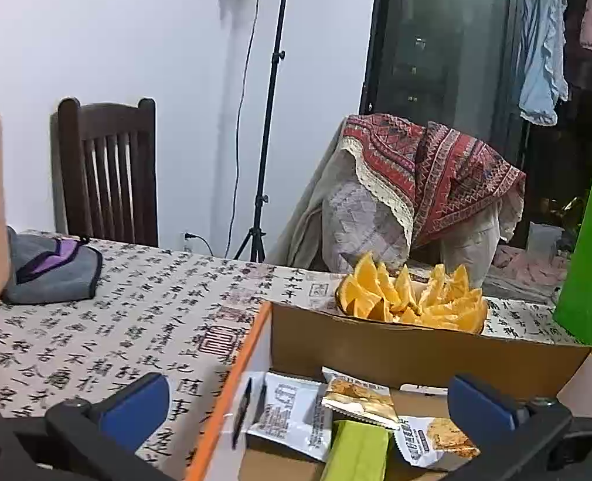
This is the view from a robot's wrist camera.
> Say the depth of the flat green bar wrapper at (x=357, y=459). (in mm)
265 mm.
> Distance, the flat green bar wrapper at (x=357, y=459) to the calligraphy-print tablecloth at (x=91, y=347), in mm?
272 mm.
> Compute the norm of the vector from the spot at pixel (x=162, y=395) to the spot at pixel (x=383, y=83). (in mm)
1925 mm.
